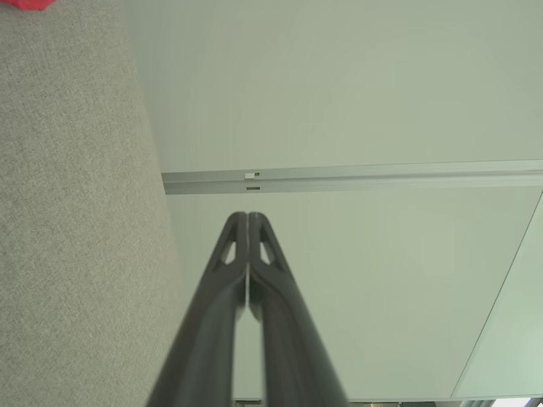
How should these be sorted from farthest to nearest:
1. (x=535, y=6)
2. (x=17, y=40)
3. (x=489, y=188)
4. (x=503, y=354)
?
(x=503, y=354), (x=489, y=188), (x=535, y=6), (x=17, y=40)

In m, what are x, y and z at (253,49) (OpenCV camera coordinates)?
(-0.037, -0.317, 0.664)

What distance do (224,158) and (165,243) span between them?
397 millimetres

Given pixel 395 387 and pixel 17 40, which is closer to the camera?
pixel 17 40

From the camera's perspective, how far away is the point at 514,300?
0.985m

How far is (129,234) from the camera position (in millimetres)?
313

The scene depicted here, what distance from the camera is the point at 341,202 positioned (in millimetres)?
845

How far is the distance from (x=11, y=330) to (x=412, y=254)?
3.018 feet

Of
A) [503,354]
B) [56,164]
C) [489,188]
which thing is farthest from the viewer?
[503,354]

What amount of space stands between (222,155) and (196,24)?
0.285m

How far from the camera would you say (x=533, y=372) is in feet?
3.739

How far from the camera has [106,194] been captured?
27.1cm

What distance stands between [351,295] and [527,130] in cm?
59.4

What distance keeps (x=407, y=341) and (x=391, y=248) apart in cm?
39.6

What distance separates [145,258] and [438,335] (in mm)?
1051

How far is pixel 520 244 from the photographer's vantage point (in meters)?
0.892

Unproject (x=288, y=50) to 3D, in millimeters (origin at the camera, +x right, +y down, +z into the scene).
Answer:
(33, -313, 666)

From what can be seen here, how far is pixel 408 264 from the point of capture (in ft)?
3.070

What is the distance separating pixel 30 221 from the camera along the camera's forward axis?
0.182m

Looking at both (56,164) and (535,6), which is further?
(535,6)

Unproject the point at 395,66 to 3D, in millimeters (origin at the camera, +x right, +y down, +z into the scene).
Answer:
(249, -279, 682)

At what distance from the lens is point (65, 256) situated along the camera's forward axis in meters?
0.214

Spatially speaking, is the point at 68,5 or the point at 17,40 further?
the point at 68,5
